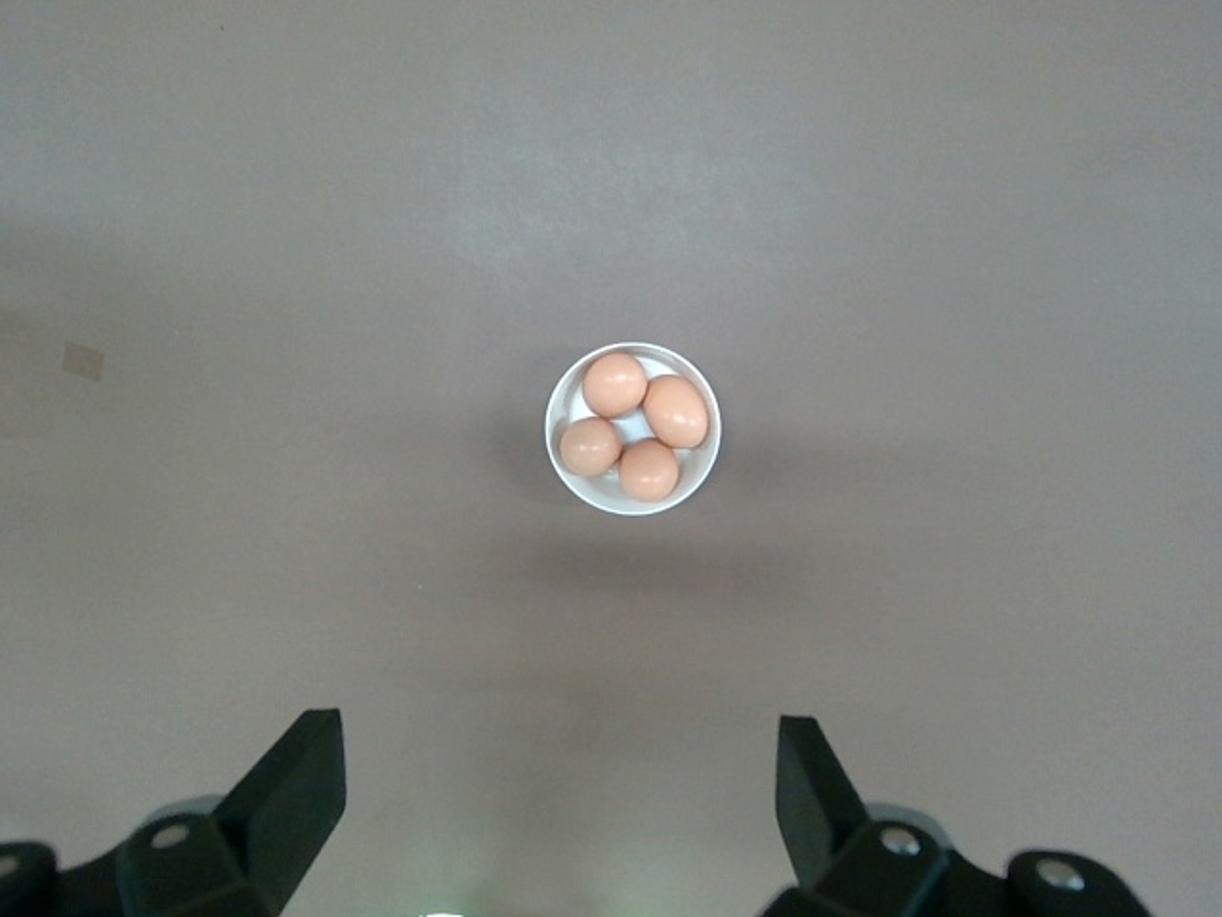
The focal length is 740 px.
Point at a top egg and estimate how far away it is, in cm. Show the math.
Pixel: (613, 386)
Endpoints: (584, 399), (642, 370)
Apparent size = √((642 − 584)² + (399 − 370)²) = 65 px
Physical size ≈ 4.4 cm
Distance = focal length × physical size / apparent size = 740 × 4.4 / 65 = 50.1 cm
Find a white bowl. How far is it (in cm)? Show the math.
Pixel: (566, 409)
Endpoints: (545, 428), (720, 428)
Apparent size = 720 − 545 = 175 px
Physical size ≈ 12.1 cm
Distance = focal length × physical size / apparent size = 740 × 12.1 / 175 = 51.2 cm
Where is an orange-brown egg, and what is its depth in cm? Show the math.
Pixel: (676, 411)
Endpoints: (675, 377), (675, 447)
Apparent size = 447 − 377 = 70 px
Physical size ≈ 4.9 cm
Distance = focal length × physical size / apparent size = 740 × 4.9 / 70 = 51.8 cm
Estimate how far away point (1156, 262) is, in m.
0.515
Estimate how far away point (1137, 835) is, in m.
0.610
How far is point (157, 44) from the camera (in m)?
0.505
